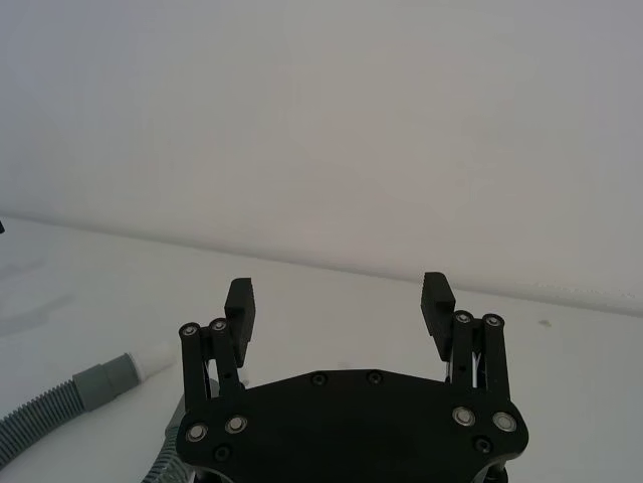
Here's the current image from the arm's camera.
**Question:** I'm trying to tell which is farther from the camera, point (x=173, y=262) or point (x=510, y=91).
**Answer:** point (x=173, y=262)

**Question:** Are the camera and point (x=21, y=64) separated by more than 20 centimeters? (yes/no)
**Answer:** Yes

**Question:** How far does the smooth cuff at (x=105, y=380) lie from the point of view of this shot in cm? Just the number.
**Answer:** 25.7

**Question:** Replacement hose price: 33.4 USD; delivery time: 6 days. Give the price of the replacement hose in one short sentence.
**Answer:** The replacement hose costs 33.4 USD.

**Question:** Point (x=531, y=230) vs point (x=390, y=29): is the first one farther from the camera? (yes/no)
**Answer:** Yes

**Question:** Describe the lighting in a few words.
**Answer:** Soft and somewhat dim.

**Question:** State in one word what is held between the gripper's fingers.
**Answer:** Nothing

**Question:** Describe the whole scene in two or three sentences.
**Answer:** A black two-fingered gripper points out over a pale, mostly bare surface with a plain whitish wall behind it. At the lower left lies a ribbed grey hose with a smooth grey end piece and a whitish tip, and more ribbed grey hose shows partly behind the gripper.

